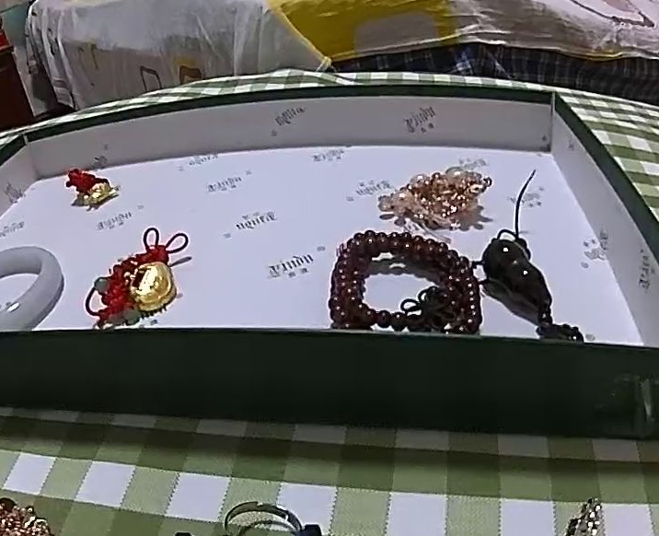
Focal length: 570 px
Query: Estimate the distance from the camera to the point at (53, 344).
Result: About 14.2 cm
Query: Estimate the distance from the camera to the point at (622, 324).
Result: About 17.9 cm
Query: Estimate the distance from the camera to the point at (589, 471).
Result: About 13.3 cm
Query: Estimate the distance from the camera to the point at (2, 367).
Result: About 15.2 cm
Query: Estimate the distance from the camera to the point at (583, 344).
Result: About 12.3 cm
